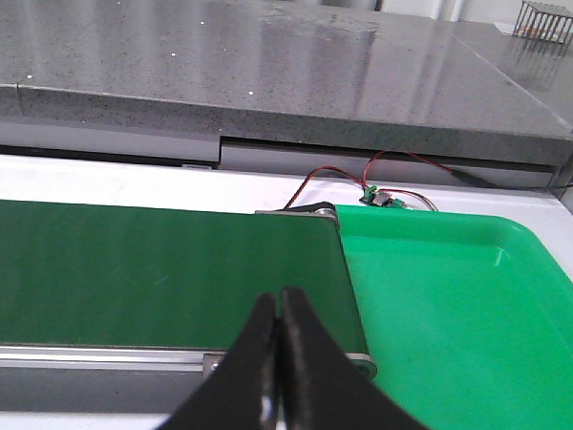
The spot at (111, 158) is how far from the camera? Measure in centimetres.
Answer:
approximately 58.7 centimetres
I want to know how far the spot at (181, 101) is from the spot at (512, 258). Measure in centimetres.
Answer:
approximately 40.8 centimetres
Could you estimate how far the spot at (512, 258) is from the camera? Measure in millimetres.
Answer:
approximately 521 millimetres
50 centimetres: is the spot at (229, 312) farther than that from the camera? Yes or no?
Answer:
no
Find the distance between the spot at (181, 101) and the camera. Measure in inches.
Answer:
approximately 21.4 inches
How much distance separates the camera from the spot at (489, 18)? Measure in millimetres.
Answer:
approximately 1113 millimetres
